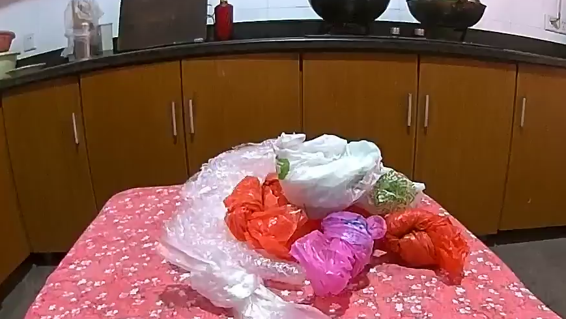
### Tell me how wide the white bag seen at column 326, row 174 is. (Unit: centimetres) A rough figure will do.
11 cm

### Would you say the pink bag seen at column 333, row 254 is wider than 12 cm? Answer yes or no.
no

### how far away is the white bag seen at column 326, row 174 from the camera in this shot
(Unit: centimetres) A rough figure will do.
40 cm

